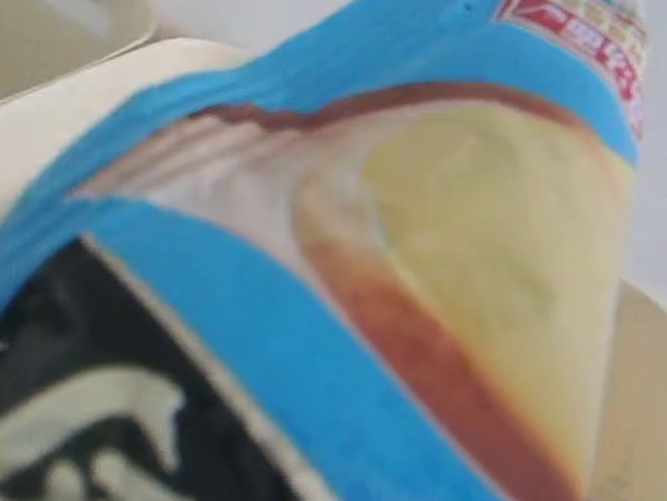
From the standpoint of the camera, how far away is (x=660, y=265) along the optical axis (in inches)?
16.95

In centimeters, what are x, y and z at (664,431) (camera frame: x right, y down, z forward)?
(16.9, 9.2, 39.6)

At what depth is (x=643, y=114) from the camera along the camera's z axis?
15.49 inches

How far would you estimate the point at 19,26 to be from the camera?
55.3 cm

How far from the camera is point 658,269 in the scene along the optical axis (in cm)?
43.2

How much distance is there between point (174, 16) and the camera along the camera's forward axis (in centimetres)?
49.6

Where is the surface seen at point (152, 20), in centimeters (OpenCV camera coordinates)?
(-11.5, -14.7, 47.9)

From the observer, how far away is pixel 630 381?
433 mm

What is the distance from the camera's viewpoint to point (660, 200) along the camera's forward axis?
412 mm

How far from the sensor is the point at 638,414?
416mm

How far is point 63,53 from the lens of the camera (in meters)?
0.544
